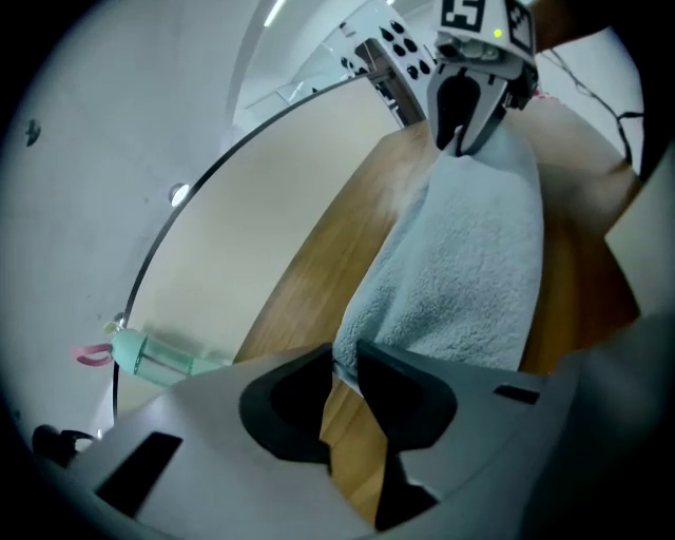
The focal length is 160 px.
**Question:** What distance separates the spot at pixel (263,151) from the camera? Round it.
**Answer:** I'd estimate 0.29m.

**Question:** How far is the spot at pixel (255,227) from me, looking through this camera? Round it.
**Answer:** About 0.31m.

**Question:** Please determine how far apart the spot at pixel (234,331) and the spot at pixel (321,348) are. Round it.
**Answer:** I'd say 0.33m.

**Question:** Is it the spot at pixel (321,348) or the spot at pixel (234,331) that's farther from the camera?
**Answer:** That's the spot at pixel (234,331).

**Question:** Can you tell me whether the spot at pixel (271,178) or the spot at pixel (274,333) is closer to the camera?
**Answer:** The nearer one is the spot at pixel (274,333).

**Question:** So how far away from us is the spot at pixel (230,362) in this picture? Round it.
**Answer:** 0.30m or so.

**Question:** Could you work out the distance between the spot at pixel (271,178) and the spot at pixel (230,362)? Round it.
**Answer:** Somewhere around 0.44m.

